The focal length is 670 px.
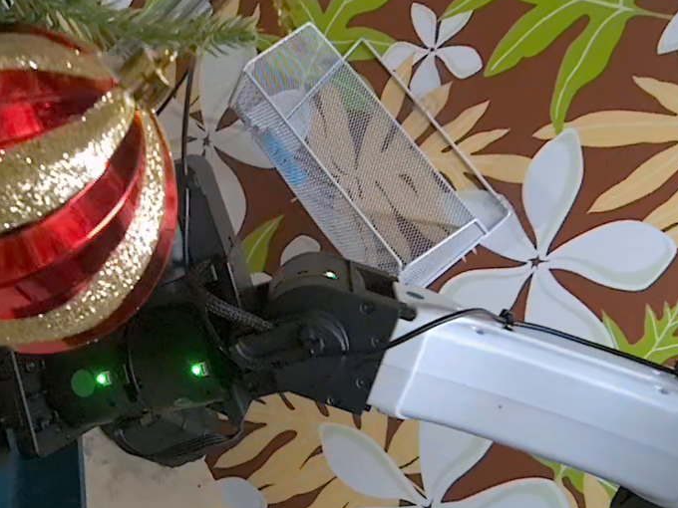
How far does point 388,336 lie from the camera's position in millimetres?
332

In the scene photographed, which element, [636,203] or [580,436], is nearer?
[580,436]

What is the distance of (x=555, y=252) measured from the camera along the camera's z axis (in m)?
0.76

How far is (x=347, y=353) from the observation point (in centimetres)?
33.0

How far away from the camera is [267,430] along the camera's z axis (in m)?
0.82

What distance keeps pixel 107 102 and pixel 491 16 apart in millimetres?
720

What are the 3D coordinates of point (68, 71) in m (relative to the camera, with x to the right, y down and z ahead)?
(-0.061, -0.038, 0.146)

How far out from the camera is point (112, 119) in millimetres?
149

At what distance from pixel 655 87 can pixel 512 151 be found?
13.4cm

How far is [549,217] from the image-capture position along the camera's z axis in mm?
769

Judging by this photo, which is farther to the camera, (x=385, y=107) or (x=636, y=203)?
(x=385, y=107)

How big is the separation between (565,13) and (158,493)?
0.62 meters

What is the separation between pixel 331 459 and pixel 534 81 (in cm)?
44.4

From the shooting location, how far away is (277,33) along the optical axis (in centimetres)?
87.7

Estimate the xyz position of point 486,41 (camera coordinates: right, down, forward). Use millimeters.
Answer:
(145, -206, 809)

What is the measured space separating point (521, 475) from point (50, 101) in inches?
27.60

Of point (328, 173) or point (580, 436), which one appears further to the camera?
point (328, 173)

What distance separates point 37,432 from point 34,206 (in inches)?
9.80

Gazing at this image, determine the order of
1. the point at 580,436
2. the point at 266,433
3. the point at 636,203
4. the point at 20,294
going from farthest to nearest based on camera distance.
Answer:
the point at 266,433 > the point at 636,203 > the point at 580,436 > the point at 20,294

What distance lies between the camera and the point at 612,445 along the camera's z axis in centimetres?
35.1

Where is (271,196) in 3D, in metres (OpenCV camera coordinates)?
(-0.091, -0.063, 0.854)

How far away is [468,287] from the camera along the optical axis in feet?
2.56

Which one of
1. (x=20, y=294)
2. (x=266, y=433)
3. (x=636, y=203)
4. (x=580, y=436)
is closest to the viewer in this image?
(x=20, y=294)
